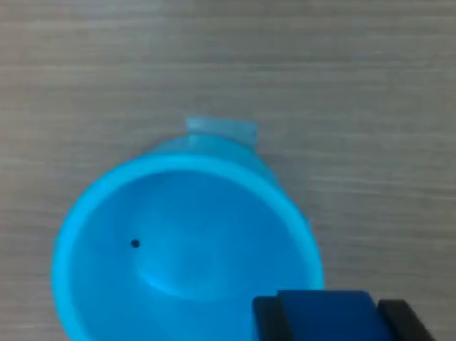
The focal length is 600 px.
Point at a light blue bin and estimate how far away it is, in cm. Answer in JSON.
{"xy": [188, 230], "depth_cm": 28.8}
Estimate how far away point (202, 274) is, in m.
0.290
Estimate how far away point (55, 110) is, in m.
0.287
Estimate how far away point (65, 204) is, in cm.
29.6
